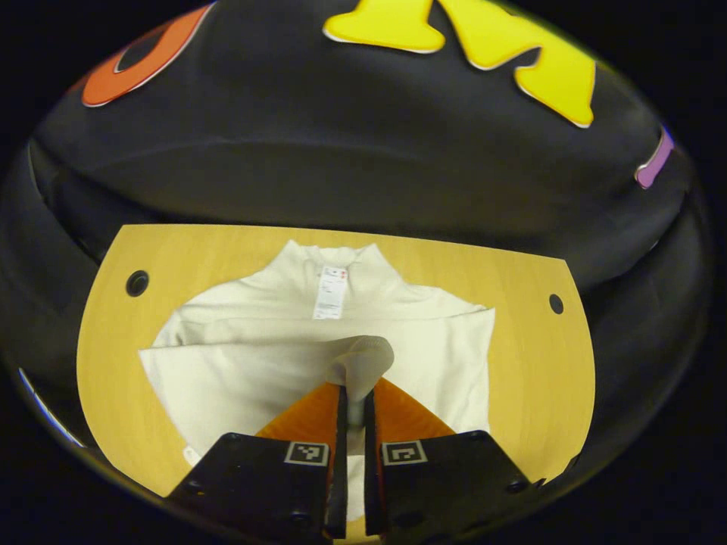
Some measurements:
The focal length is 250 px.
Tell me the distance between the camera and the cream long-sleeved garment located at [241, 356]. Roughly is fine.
21 centimeters.

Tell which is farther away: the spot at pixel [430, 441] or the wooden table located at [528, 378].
The wooden table located at [528, 378].

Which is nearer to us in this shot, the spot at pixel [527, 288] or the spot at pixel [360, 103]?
The spot at pixel [360, 103].

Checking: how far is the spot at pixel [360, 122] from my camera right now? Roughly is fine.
20 centimeters.

